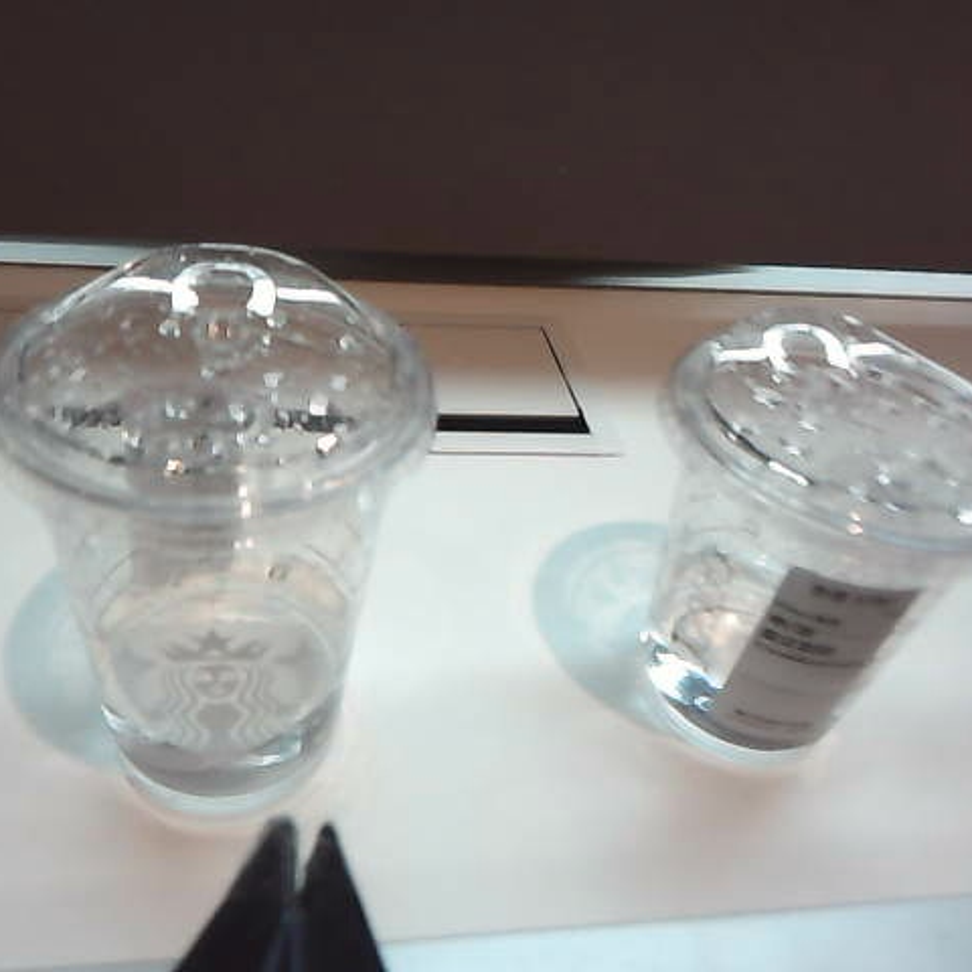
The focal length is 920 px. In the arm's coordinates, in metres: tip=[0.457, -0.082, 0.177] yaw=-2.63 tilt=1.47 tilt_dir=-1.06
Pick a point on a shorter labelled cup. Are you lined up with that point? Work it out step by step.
Shorter labelled cup: at (823, 537)
Going straight down, the gripper lands: below the image
Offset right in the image: about 0.112 m
Offset up in the image: about 0.115 m
Image right, in the arm's axes = (cos(yaw), sin(yaw)) = (cos(-2.63), sin(-2.63)) = (-0.872, -0.490)
Image up, in the arm's axes = (-sin(yaw), cos(yaw)) = (0.490, -0.872)
Move = offset right * image right + offset up * image up = 0.112 * (-0.872, -0.490) + 0.115 * (0.490, -0.872) = (-0.041, -0.155) m
Target = tip + move = (0.457, -0.082) + (-0.041, -0.155) = (0.416, -0.237) m
Length of the move = sqrt((-0.041)^2 + (-0.155)^2) = 0.160 m
Lined up (within 0.02 m)? 0.160 >= 0.02, so no
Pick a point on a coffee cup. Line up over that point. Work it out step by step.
Coffee cup: at (209, 521)
Going straight down, the gripper lands: below the image
Offset right in the image: about -0.025 m
Offset up in the image: about 0.083 m
Image right, in the arm's axes = (cos(yaw), sin(yaw)) = (cos(-2.63), sin(-2.63)) = (-0.872, -0.490)
Image up, in the arm's axes = (-sin(yaw), cos(yaw)) = (0.490, -0.872)
Move = offset right * image right + offset up * image up = -0.025 * (-0.872, -0.490) + 0.083 * (0.490, -0.872) = (0.062, -0.060) m
Target = tip + move = (0.457, -0.082) + (0.062, -0.060) = (0.519, -0.142) m
Length of the move = sqrt(0.062^2 + (-0.060)^2) = 0.086 m
Lined up to begin with (within 0.02 m)? 0.086 >= 0.02, so no
